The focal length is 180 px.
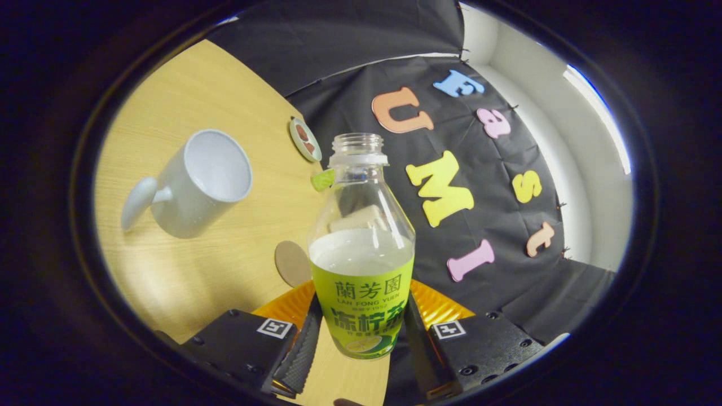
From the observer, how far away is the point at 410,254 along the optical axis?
0.095 meters

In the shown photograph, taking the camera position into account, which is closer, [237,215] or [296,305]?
[296,305]

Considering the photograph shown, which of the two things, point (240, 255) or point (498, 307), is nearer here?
point (240, 255)

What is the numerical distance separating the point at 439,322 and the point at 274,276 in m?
0.273

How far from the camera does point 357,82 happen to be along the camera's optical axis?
778 millimetres

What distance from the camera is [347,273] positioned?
82 millimetres

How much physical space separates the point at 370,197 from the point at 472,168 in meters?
0.928

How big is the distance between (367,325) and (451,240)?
84.8 cm

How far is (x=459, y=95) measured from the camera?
2.536 feet

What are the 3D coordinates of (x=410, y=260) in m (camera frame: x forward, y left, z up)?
(0.095, -0.025, -0.034)

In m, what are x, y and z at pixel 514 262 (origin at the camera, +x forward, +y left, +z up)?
(0.747, -0.880, -0.379)

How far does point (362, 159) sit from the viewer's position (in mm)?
93

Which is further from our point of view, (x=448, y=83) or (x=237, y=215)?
(x=448, y=83)

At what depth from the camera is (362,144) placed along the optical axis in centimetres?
9.5

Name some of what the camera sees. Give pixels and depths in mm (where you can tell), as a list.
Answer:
- bottle [361,254]: 85 mm
- worktop [225,96]

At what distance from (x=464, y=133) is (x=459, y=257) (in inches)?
29.60

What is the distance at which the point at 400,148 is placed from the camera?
826 mm

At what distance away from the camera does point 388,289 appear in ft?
0.283
